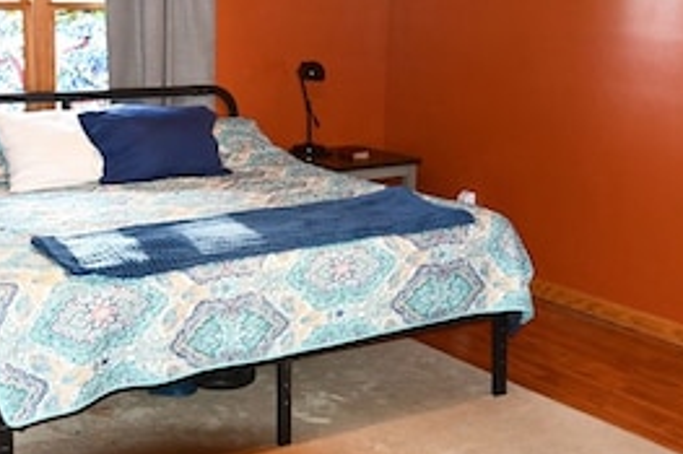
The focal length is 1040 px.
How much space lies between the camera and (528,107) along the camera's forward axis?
5.27m

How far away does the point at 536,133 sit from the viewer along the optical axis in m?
5.26

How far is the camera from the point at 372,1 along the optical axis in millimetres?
5916

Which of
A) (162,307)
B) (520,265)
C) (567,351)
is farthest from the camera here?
(567,351)

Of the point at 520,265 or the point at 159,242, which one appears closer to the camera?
the point at 159,242

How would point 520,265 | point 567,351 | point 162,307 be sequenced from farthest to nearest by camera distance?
1. point 567,351
2. point 520,265
3. point 162,307

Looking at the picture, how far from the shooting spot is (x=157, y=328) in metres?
3.02

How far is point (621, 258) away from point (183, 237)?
2390 millimetres

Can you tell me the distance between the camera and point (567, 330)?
4.87 m

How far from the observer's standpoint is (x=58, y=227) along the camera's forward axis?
3485 millimetres

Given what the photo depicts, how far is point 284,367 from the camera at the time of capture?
3363 mm

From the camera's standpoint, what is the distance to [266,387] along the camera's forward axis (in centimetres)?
394

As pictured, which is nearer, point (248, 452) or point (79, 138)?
point (248, 452)

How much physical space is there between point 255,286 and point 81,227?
706 millimetres

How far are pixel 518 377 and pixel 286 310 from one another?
1302 millimetres

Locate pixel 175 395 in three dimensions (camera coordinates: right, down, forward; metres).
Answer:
(-0.61, 0.61, 3.75)

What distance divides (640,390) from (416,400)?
0.89 meters

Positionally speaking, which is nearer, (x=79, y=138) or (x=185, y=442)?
(x=185, y=442)

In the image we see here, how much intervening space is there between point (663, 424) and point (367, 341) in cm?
111

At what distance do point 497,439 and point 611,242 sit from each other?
1686 millimetres

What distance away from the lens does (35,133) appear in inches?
168

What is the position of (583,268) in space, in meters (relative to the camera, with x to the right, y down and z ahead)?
(1.13, 0.19, 5.13)

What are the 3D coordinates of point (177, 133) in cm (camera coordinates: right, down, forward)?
(-72, -41, 451)
